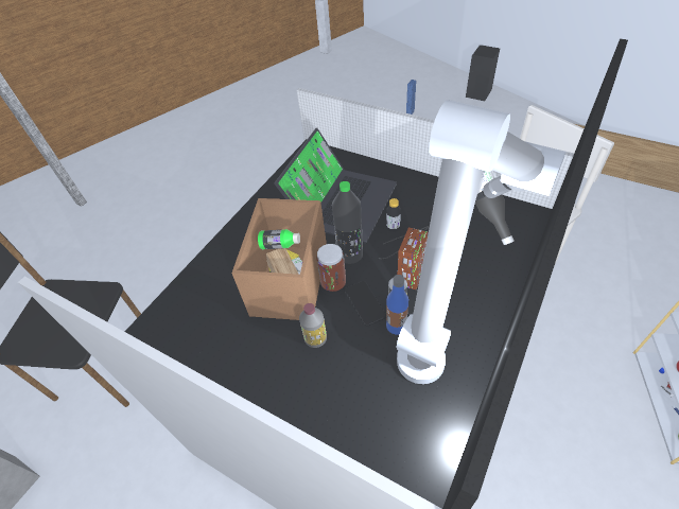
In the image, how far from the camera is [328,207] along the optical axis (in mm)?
1693

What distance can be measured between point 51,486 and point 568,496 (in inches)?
87.09

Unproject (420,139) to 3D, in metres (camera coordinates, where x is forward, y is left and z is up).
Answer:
(1.696, -0.302, 0.428)

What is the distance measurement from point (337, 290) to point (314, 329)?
0.226 meters

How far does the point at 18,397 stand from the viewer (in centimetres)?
231.1

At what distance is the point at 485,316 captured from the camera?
53.67 inches

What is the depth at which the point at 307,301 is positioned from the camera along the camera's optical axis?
4.313ft

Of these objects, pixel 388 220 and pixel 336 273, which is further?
pixel 388 220

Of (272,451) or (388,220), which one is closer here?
(272,451)

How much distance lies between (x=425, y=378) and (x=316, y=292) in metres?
0.430

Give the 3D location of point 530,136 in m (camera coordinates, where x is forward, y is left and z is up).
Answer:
(2.255, -0.946, 0.584)

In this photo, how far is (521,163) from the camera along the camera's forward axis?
90.5 centimetres

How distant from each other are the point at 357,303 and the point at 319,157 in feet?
2.015

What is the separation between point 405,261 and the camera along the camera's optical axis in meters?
1.356

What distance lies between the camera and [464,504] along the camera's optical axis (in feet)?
1.867

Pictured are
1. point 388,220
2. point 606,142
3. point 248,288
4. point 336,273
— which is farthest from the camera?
point 606,142

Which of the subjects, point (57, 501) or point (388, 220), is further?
point (57, 501)

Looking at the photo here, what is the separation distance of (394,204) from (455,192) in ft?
2.233

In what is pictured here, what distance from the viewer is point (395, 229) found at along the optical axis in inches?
62.95

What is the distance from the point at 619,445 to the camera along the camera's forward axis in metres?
1.968

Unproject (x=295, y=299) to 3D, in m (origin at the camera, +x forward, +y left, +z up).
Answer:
(1.314, 0.127, -0.130)

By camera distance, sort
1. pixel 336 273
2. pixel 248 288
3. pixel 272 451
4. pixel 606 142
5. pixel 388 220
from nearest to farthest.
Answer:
pixel 272 451
pixel 248 288
pixel 336 273
pixel 388 220
pixel 606 142

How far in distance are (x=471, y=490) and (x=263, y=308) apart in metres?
0.931
